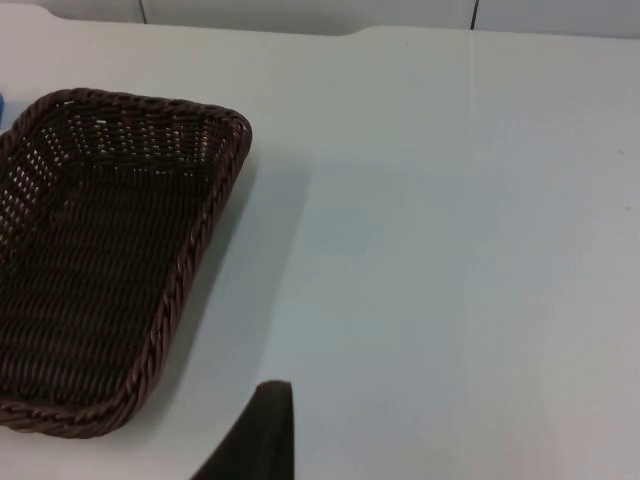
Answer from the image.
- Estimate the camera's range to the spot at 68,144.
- approx. 0.546 m
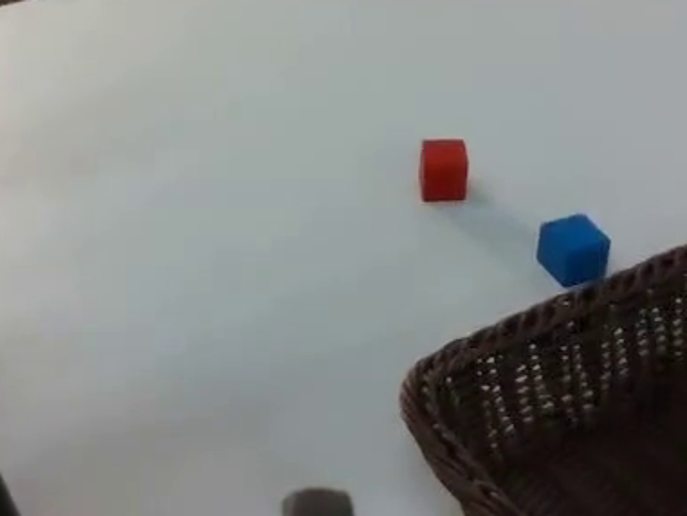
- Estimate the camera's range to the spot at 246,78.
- approx. 0.857 m
